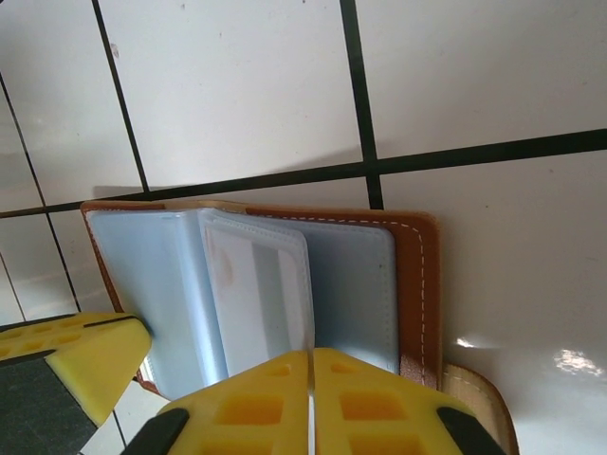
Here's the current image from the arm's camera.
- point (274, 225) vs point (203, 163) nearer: point (274, 225)
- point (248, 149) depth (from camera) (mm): 118
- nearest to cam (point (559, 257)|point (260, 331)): point (559, 257)
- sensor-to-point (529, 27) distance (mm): 71
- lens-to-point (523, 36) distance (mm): 72
